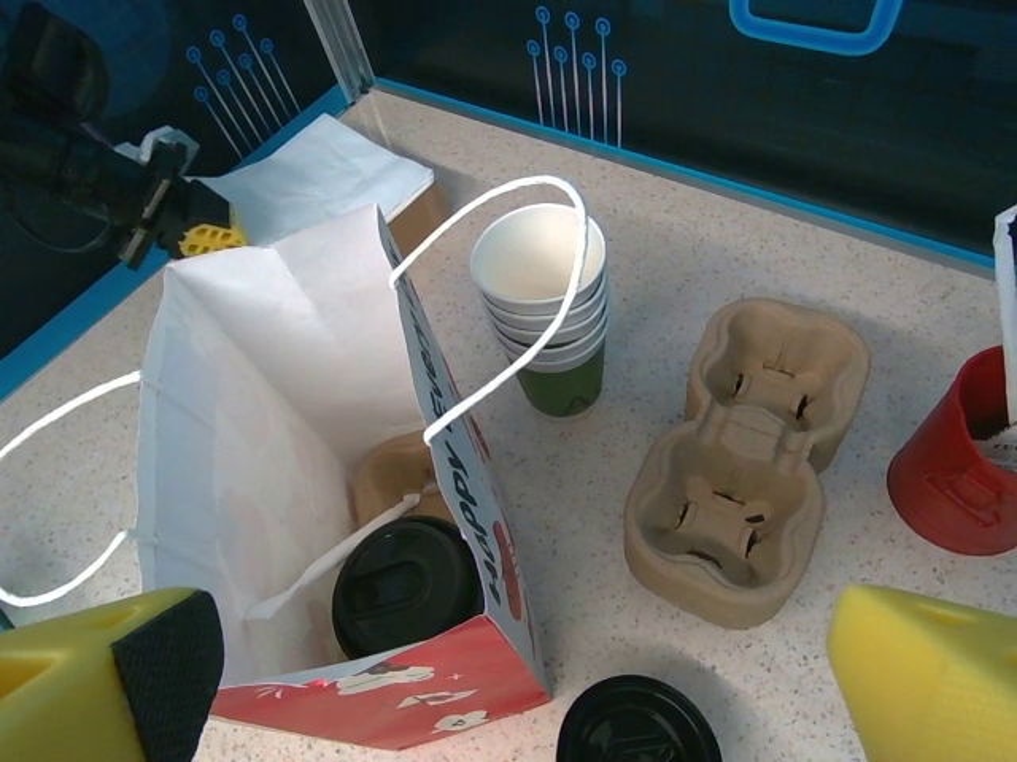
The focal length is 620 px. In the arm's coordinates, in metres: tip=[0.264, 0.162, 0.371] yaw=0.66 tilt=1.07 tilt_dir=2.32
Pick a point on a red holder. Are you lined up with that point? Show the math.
Red holder: pixel (951, 496)
Spot straight below the gripper: below the picture
Error right in the picture ≈ 0.224 m
Error up in the picture ≈ 0.135 m
Picture right, in the arm's axes = (cos(yaw), sin(yaw)) = (cos(0.66), sin(0.66)) = (0.790, 0.613)
Picture up, in the arm's axes = (-sin(yaw), cos(yaw)) = (-0.613, 0.790)
Move = error right × picture right + error up × picture up = 0.224 × (0.790, 0.613) + 0.135 × (-0.613, 0.790) = (0.094, 0.244) m
Target = tip + move = (0.264, 0.162) + (0.094, 0.244) = (0.358, 0.406) m
Length of the move = √(0.094² + 0.244²) = 0.261 m
Lined up (within 0.02 m)? 0.261 ≥ 0.02, so no
